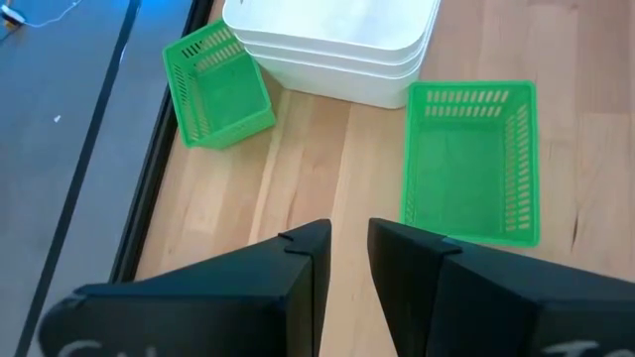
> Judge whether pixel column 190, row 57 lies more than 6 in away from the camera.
yes
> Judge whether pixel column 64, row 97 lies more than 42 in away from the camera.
yes
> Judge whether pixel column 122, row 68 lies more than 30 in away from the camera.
yes
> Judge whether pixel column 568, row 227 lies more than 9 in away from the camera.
yes
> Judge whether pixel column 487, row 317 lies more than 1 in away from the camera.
yes
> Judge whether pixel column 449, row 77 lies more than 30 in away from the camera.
no
